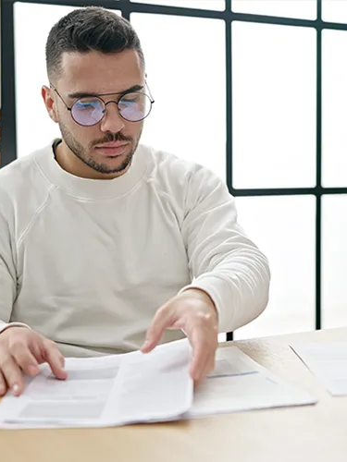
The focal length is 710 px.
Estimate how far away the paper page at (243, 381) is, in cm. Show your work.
Endpoints: (185, 415), (317, 400)
Real size ~ 19.5 cm
Size in the image = sqrt((317 - 185)**2 + (415 - 400)**2) = 133 px
Depth = focal length * real size / size in the image = 710 * 19.5 / 133 = 104.1 cm
